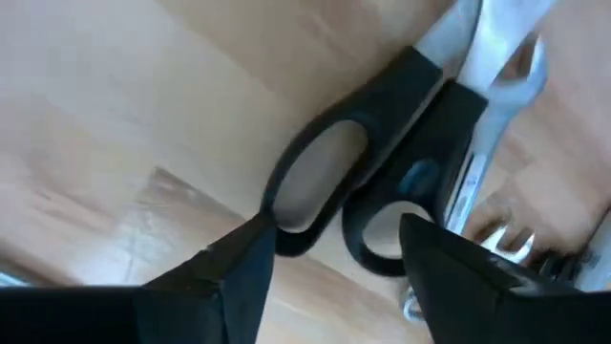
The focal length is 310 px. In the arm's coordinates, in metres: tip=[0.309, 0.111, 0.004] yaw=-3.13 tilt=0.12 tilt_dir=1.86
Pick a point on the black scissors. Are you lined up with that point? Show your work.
Black scissors: at (382, 166)
Where the gripper would land: (337, 217)
Error right in the image: about 0.013 m
Error up in the image: about 0.021 m
Image right, in the arm's axes = (cos(yaw), sin(yaw)) = (cos(-3.13), sin(-3.13)) = (-1.000, -0.012)
Image up, in the arm's axes = (-sin(yaw), cos(yaw)) = (0.012, -1.000)
Move = error right * image right + error up * image up = 0.013 * (-1.000, -0.012) + 0.021 * (0.012, -1.000) = (-0.013, -0.021) m
New position = tip + move = (0.309, 0.111) + (-0.013, -0.021) = (0.296, 0.090) m
Length of the move = sqrt((-0.013)^2 + (-0.021)^2) = 0.025 m
Lined up (within 0.02 m)? 0.025 >= 0.02, so no
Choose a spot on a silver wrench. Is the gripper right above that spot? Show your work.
Silver wrench: at (492, 110)
Where the gripper would land: (337, 217)
Error right in the image: about 0.048 m
Error up in the image: about 0.039 m
Image right, in the arm's axes = (cos(yaw), sin(yaw)) = (cos(-3.13), sin(-3.13)) = (-1.000, -0.012)
Image up, in the arm's axes = (-sin(yaw), cos(yaw)) = (0.012, -1.000)
Move = error right * image right + error up * image up = 0.048 * (-1.000, -0.012) + 0.039 * (0.012, -1.000) = (-0.048, -0.040) m
New position = tip + move = (0.309, 0.111) + (-0.048, -0.040) = (0.261, 0.071) m
Length of the move = sqrt((-0.048)^2 + (-0.040)^2) = 0.062 m
Lined up (within 0.02 m)? 0.062 >= 0.02, so no
